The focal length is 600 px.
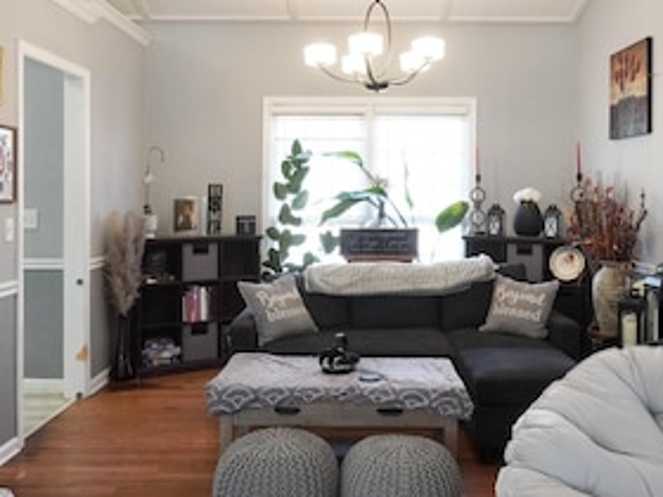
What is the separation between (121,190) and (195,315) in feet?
3.88

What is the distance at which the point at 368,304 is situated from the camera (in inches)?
174

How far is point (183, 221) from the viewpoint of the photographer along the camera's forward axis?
541 cm

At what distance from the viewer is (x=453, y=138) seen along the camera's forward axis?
5.47 meters

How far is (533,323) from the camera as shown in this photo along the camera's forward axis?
3985 millimetres

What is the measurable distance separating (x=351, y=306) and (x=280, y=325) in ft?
2.05

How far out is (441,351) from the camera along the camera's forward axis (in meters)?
3.88

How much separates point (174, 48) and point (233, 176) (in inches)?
50.3

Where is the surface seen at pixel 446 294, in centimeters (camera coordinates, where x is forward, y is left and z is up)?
(438, -85, -32)

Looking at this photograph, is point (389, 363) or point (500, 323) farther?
point (500, 323)

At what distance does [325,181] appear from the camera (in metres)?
5.52

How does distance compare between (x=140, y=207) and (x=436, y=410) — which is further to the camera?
(x=140, y=207)

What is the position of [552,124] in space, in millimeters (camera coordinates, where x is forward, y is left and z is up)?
(5333, -2047, 1155)

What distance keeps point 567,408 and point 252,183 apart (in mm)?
4022

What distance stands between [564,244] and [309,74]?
2.69m

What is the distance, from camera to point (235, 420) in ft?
10.3

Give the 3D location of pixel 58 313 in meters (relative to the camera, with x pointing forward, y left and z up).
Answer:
(4.69, 2.01, -0.46)

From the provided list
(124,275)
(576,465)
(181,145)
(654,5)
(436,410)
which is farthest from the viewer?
(181,145)

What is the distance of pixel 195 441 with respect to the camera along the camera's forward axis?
366cm

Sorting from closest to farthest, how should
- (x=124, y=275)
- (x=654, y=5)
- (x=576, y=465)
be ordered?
1. (x=576, y=465)
2. (x=654, y=5)
3. (x=124, y=275)

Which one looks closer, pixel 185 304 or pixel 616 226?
pixel 616 226

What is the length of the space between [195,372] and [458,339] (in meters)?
2.23

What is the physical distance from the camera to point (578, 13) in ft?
16.7
